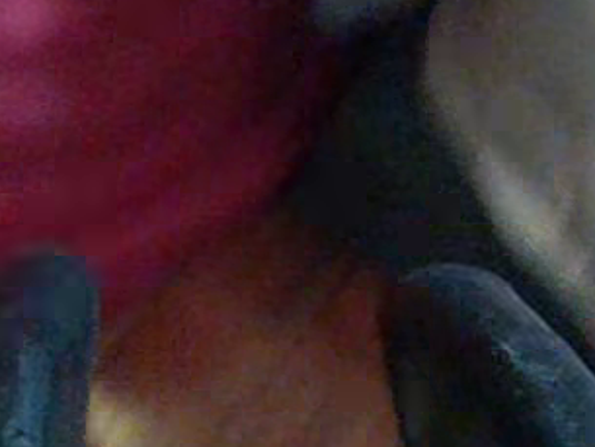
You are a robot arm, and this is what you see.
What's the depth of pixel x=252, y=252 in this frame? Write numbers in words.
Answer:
seventy-six centimetres
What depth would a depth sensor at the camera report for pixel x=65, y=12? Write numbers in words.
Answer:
thirty-four centimetres
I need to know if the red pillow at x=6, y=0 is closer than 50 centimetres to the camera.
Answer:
yes
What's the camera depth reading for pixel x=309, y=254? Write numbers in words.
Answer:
seventy-seven centimetres
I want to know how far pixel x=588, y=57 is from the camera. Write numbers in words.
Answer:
thirty-nine centimetres
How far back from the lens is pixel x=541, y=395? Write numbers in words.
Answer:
seven centimetres
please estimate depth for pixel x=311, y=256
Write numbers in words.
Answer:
seventy-seven centimetres
